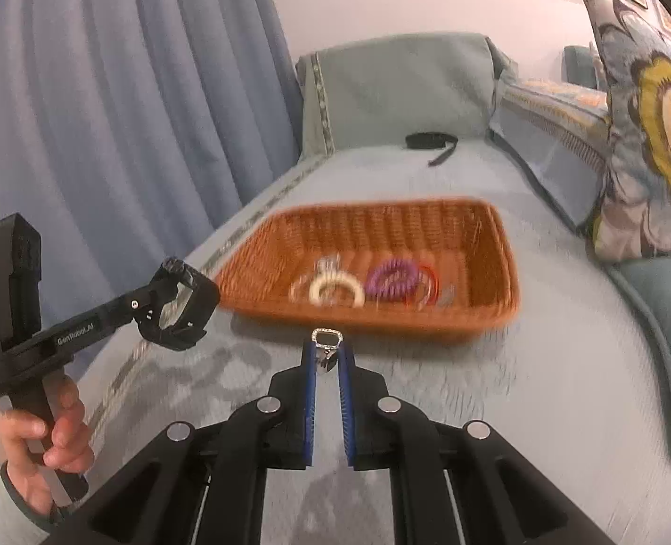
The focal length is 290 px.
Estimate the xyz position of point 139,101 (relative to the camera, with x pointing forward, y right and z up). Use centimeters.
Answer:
(46.9, -44.8, 39.9)

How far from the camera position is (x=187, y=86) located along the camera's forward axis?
57.9 cm

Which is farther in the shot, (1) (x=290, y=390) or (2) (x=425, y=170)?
(2) (x=425, y=170)

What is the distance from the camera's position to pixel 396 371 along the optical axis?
0.754 feet

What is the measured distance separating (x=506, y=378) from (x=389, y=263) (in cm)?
16.3

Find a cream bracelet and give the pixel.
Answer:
(334,291)

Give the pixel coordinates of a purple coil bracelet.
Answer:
(388, 277)

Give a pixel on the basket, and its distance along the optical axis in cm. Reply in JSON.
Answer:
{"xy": [494, 274], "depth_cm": 22.4}

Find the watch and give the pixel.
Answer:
(188, 298)

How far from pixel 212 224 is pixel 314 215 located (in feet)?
1.675

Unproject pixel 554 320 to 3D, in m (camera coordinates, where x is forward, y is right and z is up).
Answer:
(0.228, 0.221, -0.046)

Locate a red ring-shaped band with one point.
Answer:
[428,284]

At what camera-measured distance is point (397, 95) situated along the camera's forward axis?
91.4 centimetres

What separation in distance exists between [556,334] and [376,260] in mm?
220

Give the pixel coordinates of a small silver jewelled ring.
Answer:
[327, 338]

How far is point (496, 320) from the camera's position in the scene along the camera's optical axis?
17.2 centimetres

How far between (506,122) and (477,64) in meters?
0.294

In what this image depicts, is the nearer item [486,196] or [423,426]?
[423,426]

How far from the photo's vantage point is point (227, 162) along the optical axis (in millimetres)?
787

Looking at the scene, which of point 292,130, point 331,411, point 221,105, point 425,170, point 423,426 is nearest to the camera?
point 423,426

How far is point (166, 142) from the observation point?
559mm

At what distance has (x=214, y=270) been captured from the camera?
451 millimetres

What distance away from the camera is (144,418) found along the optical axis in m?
0.231
